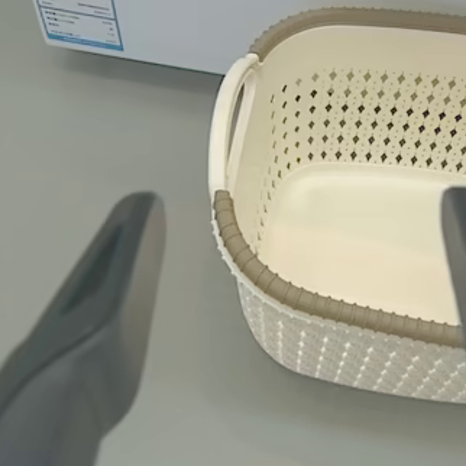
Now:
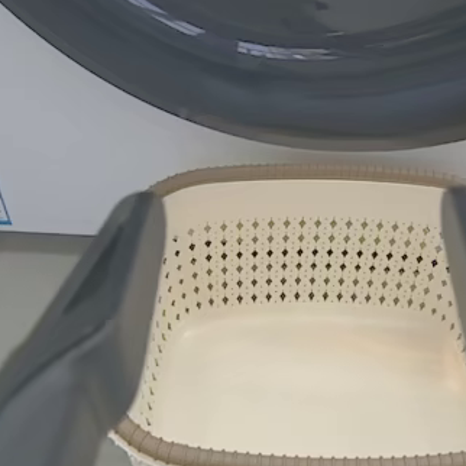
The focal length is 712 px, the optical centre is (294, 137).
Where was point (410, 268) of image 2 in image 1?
out of view
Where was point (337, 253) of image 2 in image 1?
[461, 119]
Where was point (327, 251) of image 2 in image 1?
[457, 114]
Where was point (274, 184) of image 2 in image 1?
[414, 33]
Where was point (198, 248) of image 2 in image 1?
[321, 94]
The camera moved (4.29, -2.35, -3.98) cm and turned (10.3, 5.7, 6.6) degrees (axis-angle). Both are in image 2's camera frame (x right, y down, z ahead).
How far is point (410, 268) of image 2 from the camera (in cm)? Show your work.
In image 1: out of view, so can't triangulate
Depth by eye ≈ 56.2 cm
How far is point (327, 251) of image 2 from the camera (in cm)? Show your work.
In image 1: (457, 114)
Lens distortion: small
With the camera's turn undone = (457, 114) rotated by (-10.3, -5.7, -6.6) degrees = (389, 227)
Parallax in x = 389 - 327 = 62 px
Pixels from centre = 389 - 294 = 95 px
Depth = (focal length × move right - pixels from centre × move ahead) / parallax = (712 × 4.29 - 95 × (-3.98)) / 62 = (3054.48 - (-378.1)) / 62 = 3432.58 / 62 = 55.4 cm
